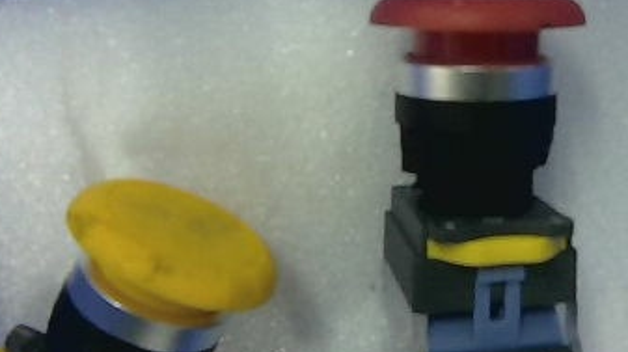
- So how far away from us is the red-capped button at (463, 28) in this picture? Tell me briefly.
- Around 5.9 inches.
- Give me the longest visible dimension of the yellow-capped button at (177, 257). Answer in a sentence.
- It's 1.5 inches long.
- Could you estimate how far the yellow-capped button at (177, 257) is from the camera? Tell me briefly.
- Estimated at 5.9 inches.
